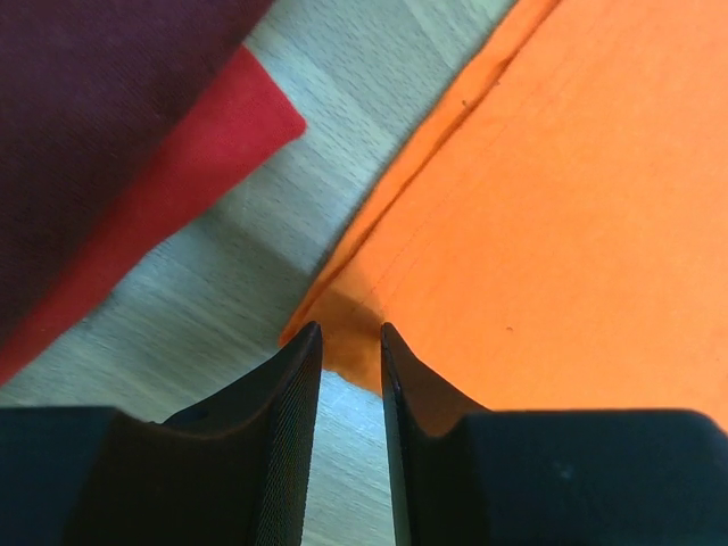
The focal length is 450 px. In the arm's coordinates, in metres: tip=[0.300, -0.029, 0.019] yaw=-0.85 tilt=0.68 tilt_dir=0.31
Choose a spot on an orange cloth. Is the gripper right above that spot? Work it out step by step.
Orange cloth: at (539, 243)
Going straight down, the gripper lands at: (344, 329)
Error right in the picture ~ 0.075 m
Error up in the picture ~ 0.026 m
Picture right, in the arm's axes = (cos(yaw), sin(yaw)) = (cos(-0.85), sin(-0.85)) = (0.660, -0.751)
Picture up, in the arm's axes = (-sin(yaw), cos(yaw)) = (0.751, 0.660)
Move = error right * picture right + error up * picture up = 0.075 * (0.660, -0.751) + 0.026 * (0.751, 0.660) = (0.069, -0.039) m
New position = tip + move = (0.300, -0.029) + (0.069, -0.039) = (0.369, -0.068) m
Distance to move = sqrt(0.069**2 + (-0.039)**2) = 0.079 m
Lined up (within 0.02 m)? 0.079 >= 0.02, so no
